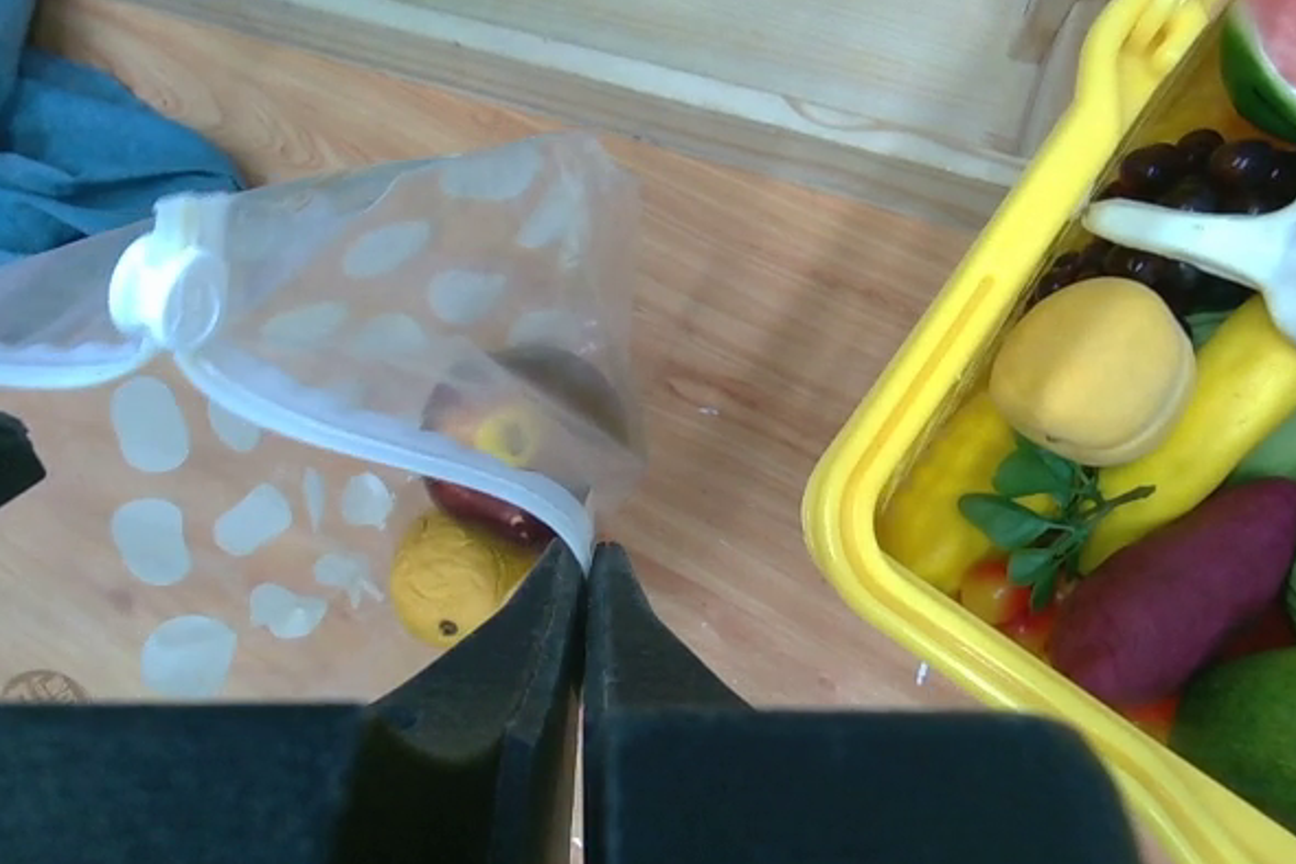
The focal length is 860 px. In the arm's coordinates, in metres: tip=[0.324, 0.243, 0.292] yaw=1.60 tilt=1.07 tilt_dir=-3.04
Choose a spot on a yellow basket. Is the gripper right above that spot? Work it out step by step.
Yellow basket: pixel (1150, 51)
Spot straight below the gripper: (682, 604)
Offset right in the picture ≈ 0.119 m
Offset up in the picture ≈ 0.115 m
Picture right, in the arm's axes = (cos(yaw), sin(yaw)) = (cos(1.60), sin(1.60)) = (-0.029, 1.000)
Picture up, in the arm's axes = (-sin(yaw), cos(yaw)) = (-1.000, -0.029)
Move = offset right × picture right + offset up × picture up = 0.119 × (-0.029, 1.000) + 0.115 × (-1.000, -0.029) = (-0.118, 0.116) m
New position = tip + move = (0.324, 0.243) + (-0.118, 0.116) = (0.206, 0.359) m
Length of the move = √((-0.118)² + 0.116²) = 0.165 m
Lined up (within 0.02 m)? 0.165 ≥ 0.02, so no
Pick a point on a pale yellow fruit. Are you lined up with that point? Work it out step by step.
Pale yellow fruit: pixel (1093, 380)
Spot straight below the gripper: (682, 604)
Offset right in the picture ≈ 0.142 m
Offset up in the picture ≈ 0.067 m
Picture right, in the arm's axes = (cos(yaw), sin(yaw)) = (cos(1.60), sin(1.60)) = (-0.029, 1.000)
Picture up, in the arm's axes = (-sin(yaw), cos(yaw)) = (-1.000, -0.029)
Move = offset right × picture right + offset up × picture up = 0.142 × (-0.029, 1.000) + 0.067 × (-1.000, -0.029) = (-0.071, 0.140) m
New position = tip + move = (0.324, 0.243) + (-0.071, 0.140) = (0.253, 0.383) m
Length of the move = √((-0.071)² + 0.140²) = 0.157 m
Lined up (within 0.02 m)? 0.157 ≥ 0.02, so no
